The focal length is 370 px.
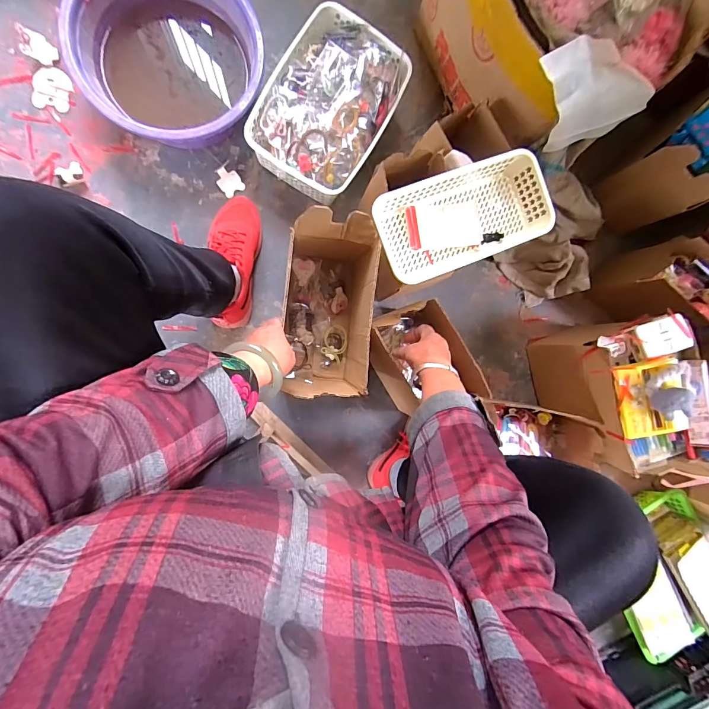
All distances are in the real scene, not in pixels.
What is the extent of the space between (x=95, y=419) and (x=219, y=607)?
0.158 meters

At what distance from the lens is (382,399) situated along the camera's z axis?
750mm

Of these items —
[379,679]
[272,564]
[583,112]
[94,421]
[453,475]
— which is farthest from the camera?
[583,112]

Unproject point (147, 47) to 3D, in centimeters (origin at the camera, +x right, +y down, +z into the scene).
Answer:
(-34.5, -51.4, 61.3)

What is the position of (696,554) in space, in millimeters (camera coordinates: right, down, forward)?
(687, 402, 737)

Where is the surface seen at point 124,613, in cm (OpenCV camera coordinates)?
(-8.3, 9.4, 13.3)

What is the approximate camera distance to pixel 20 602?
137mm

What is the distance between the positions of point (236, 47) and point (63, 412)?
708 millimetres

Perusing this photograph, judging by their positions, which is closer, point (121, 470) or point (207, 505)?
point (207, 505)

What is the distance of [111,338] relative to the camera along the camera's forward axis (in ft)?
0.982

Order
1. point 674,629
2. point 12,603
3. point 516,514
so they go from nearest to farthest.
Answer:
point 12,603 → point 516,514 → point 674,629

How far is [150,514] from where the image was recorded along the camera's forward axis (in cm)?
18.5

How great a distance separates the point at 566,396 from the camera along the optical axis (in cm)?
71.1

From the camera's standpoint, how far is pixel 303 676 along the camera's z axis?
134 millimetres

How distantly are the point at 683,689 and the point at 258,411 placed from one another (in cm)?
101.8

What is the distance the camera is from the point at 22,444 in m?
0.202

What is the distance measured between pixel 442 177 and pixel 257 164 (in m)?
0.368

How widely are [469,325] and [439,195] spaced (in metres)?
0.324

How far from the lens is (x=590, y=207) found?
73.5 cm

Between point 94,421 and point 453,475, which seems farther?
point 453,475

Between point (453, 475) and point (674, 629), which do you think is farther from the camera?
point (674, 629)

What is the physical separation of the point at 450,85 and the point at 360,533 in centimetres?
79.2

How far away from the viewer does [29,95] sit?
2.074ft
